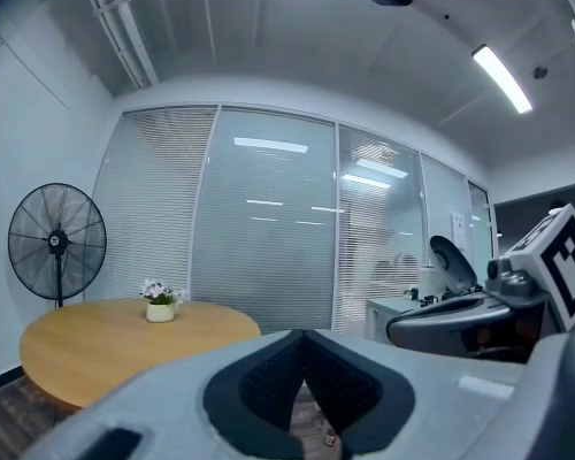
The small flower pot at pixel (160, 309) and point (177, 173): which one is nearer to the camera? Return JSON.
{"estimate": "small flower pot at pixel (160, 309)"}
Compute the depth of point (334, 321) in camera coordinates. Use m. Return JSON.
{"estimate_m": 1.23}
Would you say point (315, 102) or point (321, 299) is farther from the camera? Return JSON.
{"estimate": "point (315, 102)"}
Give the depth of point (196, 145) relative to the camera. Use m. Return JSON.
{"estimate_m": 1.29}
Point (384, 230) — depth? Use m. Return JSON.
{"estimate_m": 1.44}
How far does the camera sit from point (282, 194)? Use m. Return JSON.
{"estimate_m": 1.33}
